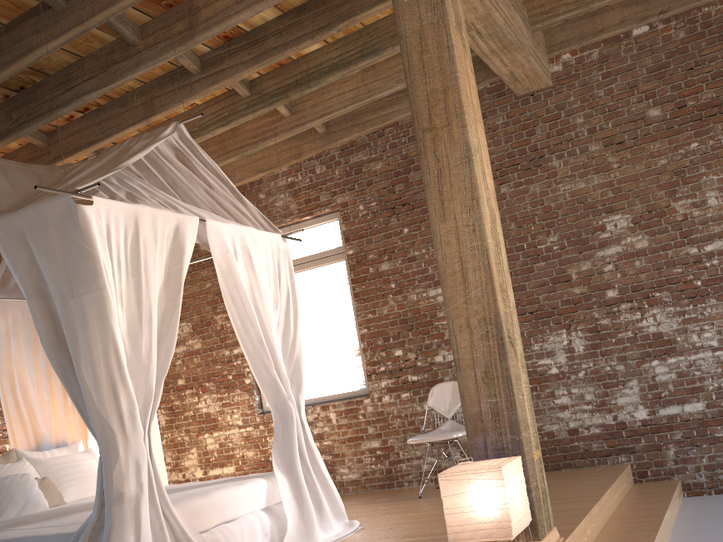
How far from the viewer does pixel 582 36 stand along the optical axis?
6052mm

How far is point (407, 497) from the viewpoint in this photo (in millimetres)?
5952

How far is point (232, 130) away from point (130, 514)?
13.9 ft

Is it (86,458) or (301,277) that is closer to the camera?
(86,458)

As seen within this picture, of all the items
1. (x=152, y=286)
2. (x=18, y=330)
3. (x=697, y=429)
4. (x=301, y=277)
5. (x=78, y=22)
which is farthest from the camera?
(x=301, y=277)

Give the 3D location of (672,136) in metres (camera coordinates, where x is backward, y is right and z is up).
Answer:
(-5.71, 2.41, 1.04)

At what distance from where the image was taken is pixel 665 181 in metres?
5.71

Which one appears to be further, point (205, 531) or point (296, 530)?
point (296, 530)

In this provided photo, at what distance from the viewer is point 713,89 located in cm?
560

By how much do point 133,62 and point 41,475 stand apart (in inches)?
118

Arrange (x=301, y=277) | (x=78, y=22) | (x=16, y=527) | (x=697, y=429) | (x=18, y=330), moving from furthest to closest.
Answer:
(x=301, y=277) > (x=18, y=330) > (x=697, y=429) > (x=78, y=22) > (x=16, y=527)

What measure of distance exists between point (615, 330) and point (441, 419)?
1.70 metres

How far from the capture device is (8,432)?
554 centimetres

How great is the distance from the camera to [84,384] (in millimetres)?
3590

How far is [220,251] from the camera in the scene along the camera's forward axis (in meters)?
4.54

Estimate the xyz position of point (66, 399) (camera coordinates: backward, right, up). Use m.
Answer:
(-6.04, -2.39, -1.05)

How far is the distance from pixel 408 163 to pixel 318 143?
37.4 inches

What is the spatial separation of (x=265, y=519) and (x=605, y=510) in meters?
2.16

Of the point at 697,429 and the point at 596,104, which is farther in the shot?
the point at 596,104

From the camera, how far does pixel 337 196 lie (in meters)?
7.10

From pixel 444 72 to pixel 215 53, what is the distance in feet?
7.69

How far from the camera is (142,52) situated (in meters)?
5.06

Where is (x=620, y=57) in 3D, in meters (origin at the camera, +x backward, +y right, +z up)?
(-5.95, 2.05, 1.70)
